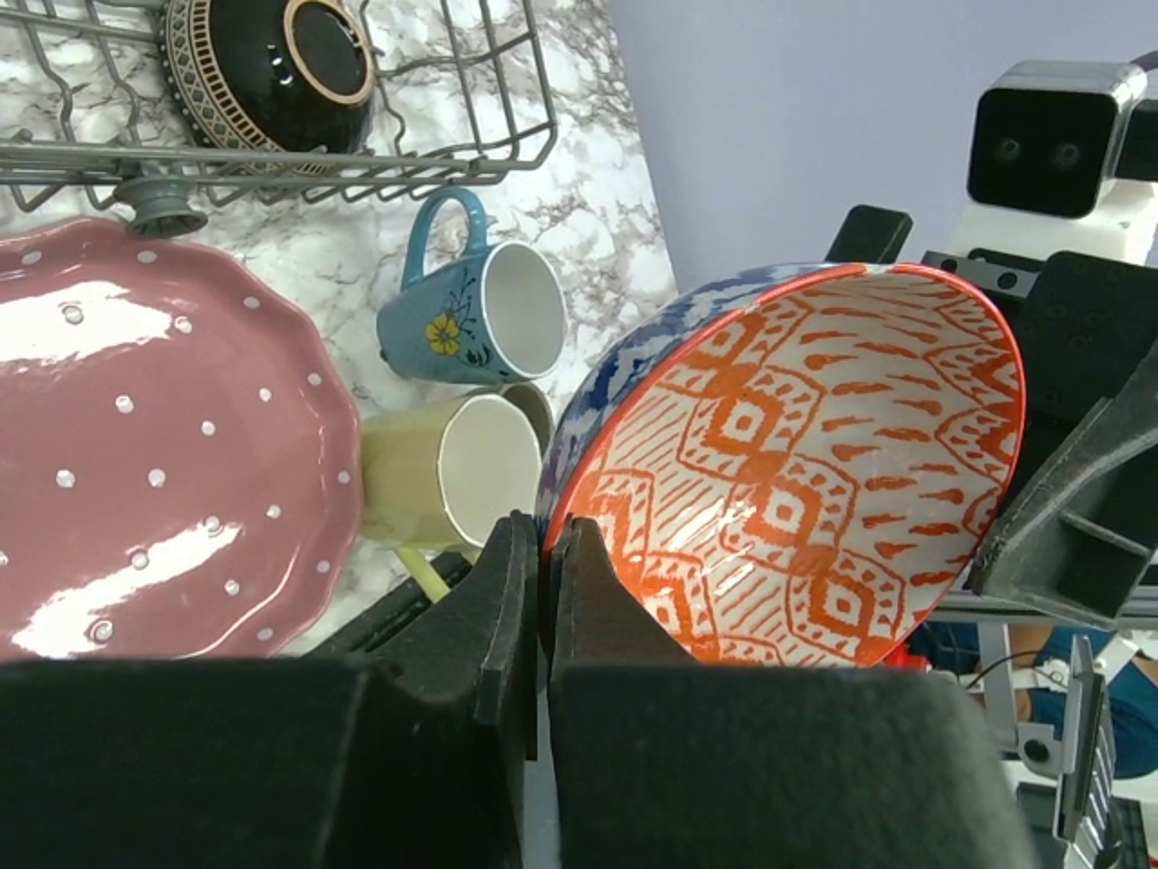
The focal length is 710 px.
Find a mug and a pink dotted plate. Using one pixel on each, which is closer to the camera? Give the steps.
Mug: pixel (484, 317), depth ≈ 38.9 cm
Pink dotted plate: pixel (183, 480), depth ≈ 30.2 cm
Comparison: 30.2 < 38.9
Closer to the camera: pink dotted plate
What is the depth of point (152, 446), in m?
0.293
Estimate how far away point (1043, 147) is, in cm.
22.7
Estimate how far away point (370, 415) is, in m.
0.450
